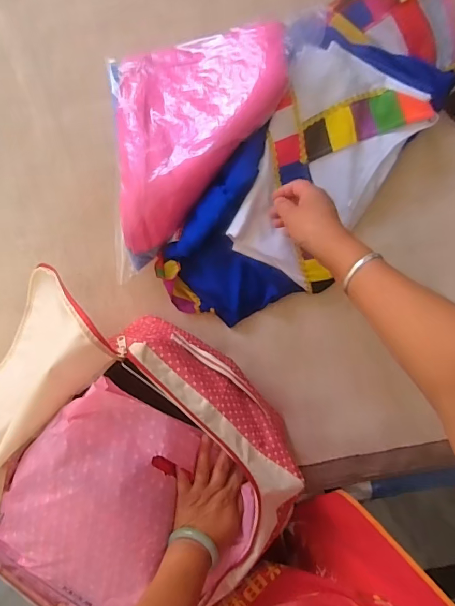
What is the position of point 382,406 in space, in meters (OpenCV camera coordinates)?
(0.243, 0.170, 0.679)

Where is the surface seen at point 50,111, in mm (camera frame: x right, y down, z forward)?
(-266, -282, 605)

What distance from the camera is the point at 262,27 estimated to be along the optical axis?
0.543 metres

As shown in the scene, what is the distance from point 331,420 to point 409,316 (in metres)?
0.353

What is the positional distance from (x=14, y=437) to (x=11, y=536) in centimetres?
13.7

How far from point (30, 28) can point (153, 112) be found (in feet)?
0.779

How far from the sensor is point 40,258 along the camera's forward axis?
623 mm

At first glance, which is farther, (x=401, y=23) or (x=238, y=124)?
(x=401, y=23)

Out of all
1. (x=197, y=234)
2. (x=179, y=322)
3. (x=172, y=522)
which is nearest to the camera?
(x=172, y=522)

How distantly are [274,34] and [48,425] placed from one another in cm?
54.9

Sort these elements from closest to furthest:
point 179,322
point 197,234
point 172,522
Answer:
point 172,522 → point 197,234 → point 179,322

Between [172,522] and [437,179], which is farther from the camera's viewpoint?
[437,179]

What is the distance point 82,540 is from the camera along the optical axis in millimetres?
448

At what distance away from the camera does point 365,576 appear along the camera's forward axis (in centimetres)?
53.2

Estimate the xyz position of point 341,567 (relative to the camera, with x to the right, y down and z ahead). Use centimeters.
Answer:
(15.2, 36.3, 55.4)

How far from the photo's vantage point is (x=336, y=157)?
0.599m

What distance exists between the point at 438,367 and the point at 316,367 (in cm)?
32.8

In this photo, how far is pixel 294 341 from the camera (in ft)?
2.177

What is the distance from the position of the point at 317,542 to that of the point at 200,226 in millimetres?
492

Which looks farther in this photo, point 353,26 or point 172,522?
point 353,26

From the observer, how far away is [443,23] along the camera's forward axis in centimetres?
61.0

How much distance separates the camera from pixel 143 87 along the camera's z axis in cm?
56.6

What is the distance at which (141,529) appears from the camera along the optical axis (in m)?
0.470
